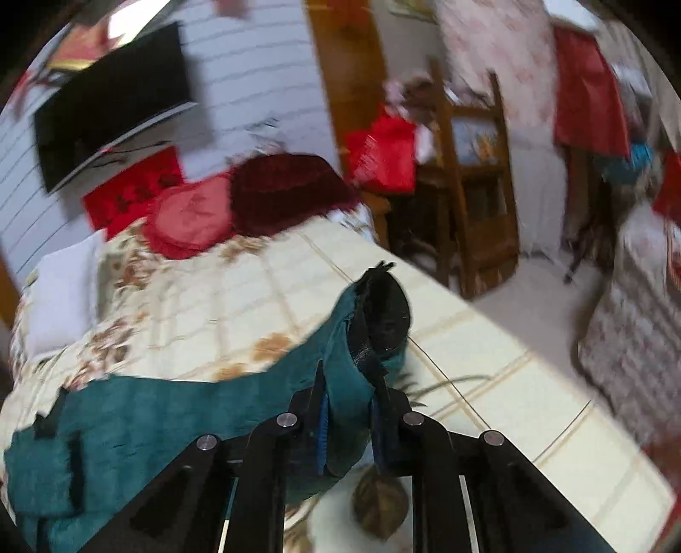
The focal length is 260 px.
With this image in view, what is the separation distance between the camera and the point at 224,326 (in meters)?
0.38

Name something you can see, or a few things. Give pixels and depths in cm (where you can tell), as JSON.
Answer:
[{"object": "teal garment", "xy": [345, 349], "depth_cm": 10.1}, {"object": "wooden chair", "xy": [473, 179]}, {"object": "dark screen", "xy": [111, 98]}]

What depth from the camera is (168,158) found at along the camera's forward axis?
0.74m

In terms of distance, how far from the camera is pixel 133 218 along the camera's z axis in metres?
0.77

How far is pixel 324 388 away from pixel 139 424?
235mm

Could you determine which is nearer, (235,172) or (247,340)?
(247,340)

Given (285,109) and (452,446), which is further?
(285,109)

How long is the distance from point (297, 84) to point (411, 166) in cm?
59.6

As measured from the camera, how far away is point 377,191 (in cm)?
87.5

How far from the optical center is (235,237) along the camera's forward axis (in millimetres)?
821

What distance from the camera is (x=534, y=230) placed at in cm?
97.2

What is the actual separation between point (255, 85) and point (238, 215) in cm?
56.4

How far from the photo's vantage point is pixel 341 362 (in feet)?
0.33

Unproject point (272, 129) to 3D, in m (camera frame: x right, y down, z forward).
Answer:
(-0.284, -0.696, 0.868)

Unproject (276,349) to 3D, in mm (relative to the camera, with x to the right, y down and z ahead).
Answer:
(-84, 61, 323)

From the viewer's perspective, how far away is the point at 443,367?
25.4 centimetres

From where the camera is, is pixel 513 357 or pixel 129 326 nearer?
pixel 513 357

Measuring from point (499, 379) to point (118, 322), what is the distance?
0.76 metres
